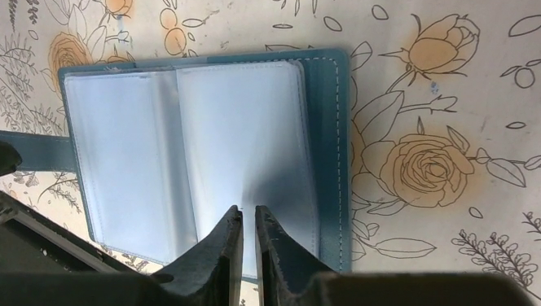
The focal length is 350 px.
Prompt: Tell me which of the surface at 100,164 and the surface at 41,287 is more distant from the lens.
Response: the surface at 100,164

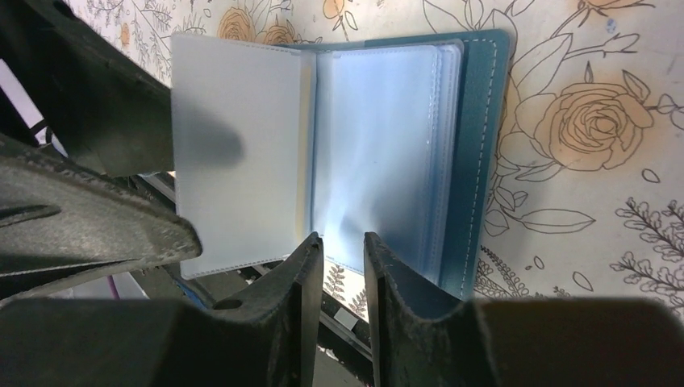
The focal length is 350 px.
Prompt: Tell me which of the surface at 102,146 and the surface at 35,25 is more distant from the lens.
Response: the surface at 102,146

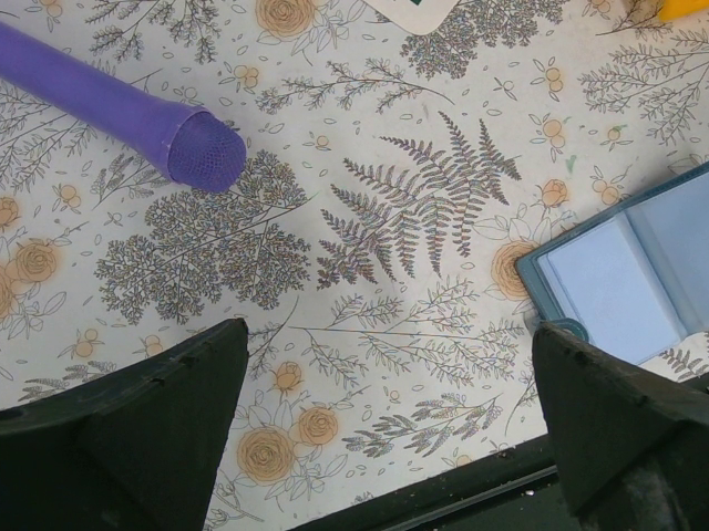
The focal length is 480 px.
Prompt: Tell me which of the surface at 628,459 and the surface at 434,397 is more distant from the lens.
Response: the surface at 434,397

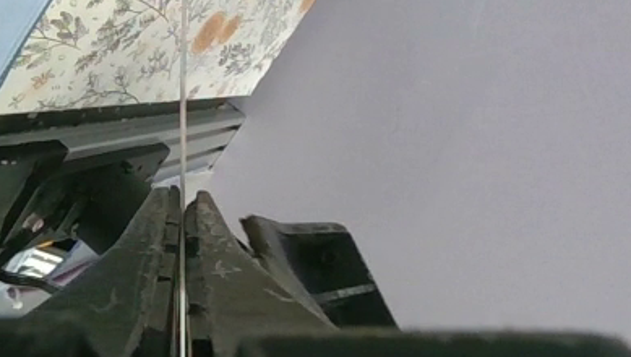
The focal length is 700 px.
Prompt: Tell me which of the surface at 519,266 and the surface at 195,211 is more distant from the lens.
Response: the surface at 519,266

